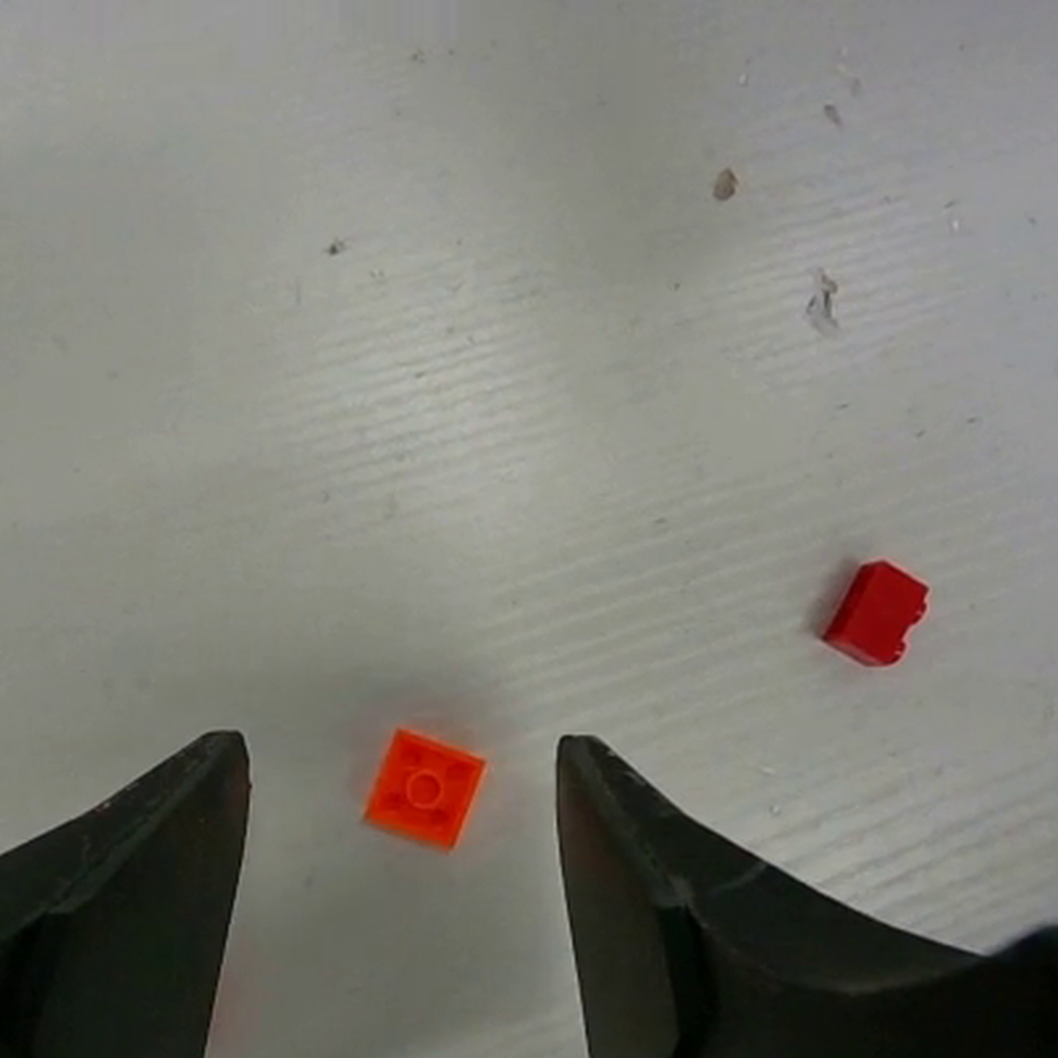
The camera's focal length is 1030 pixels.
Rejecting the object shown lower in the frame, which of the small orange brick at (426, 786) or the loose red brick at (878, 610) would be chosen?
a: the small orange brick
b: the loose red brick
b: the loose red brick
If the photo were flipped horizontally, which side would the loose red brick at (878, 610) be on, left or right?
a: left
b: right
a: left
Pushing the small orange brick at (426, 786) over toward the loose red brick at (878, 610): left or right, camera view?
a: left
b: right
b: right
